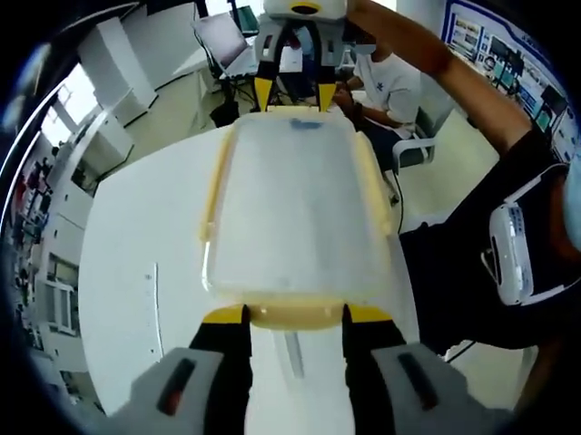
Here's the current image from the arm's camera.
What depth does the camera see the spot at pixel (248,276) at? Give it in centimeters. Use a full sentence.
The scene depth at the spot at pixel (248,276) is 12.1 cm.

I want the depth gap: how far behind the spot at pixel (212,235) is the spot at pixel (403,143)? Give it in centimeters. Use a full sentence.
Compared with the spot at pixel (212,235), the spot at pixel (403,143) is farther from the lens by 53.5 cm.

Find the distance between the spot at pixel (320,264) and the spot at pixel (403,143). Give it in centimeters. Use a full sentence.
The 3D distance between the spot at pixel (320,264) and the spot at pixel (403,143) comes to 77.4 cm.

From the camera, how far is the spot at pixel (155,86)? Give it in centimeters. Use a full sentence.
Relative to the camera, the spot at pixel (155,86) sits at a depth of 278.3 cm.

